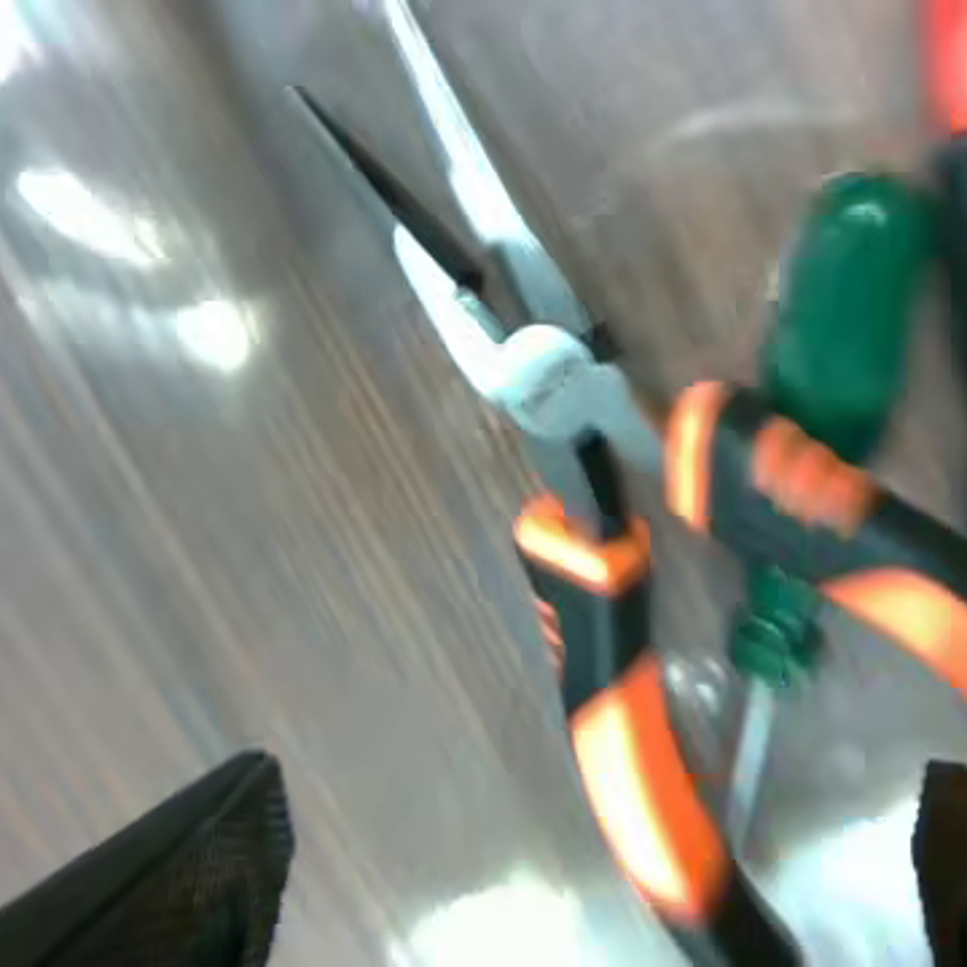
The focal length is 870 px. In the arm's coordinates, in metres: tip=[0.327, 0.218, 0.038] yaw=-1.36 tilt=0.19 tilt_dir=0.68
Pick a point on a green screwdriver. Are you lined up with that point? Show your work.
Green screwdriver: pixel (855, 267)
Going straight down, the gripper lands at: (619, 659)
Offset right in the picture ~ 0.030 m
Offset up in the picture ~ 0.055 m
Picture right, in the arm's axes = (cos(yaw), sin(yaw)) = (cos(-1.36), sin(-1.36)) = (0.209, -0.978)
Picture up, in the arm's axes = (-sin(yaw), cos(yaw)) = (0.978, 0.209)
Move = offset right * picture right + offset up * picture up = 0.030 * (0.209, -0.978) + 0.055 * (0.978, 0.209) = (0.060, -0.018) m
Target = tip + move = (0.327, 0.218) + (0.060, -0.018) = (0.387, 0.200) m
Length of the move = sqrt(0.060**2 + (-0.018)**2) = 0.063 m
Lined up (within 0.02 m)? 0.063 >= 0.02, so no
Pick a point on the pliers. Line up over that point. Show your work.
Pliers: pixel (764, 492)
Going straight down, the gripper lands at: (619, 659)
Offset right in the picture ~ 0.018 m
Offset up in the picture ~ 0.029 m
Picture right, in the arm's axes = (cos(yaw), sin(yaw)) = (cos(-1.36), sin(-1.36)) = (0.209, -0.978)
Picture up, in the arm's axes = (-sin(yaw), cos(yaw)) = (0.978, 0.209)
Move = offset right * picture right + offset up * picture up = 0.018 * (0.209, -0.978) + 0.029 * (0.978, 0.209) = (0.032, -0.012) m
Target = tip + move = (0.327, 0.218) + (0.032, -0.012) = (0.359, 0.206) m
Length of the move = sqrt(0.032**2 + (-0.012)**2) = 0.034 m
Lined up to begin with (within 0.02 m)? 0.034 >= 0.02, so no
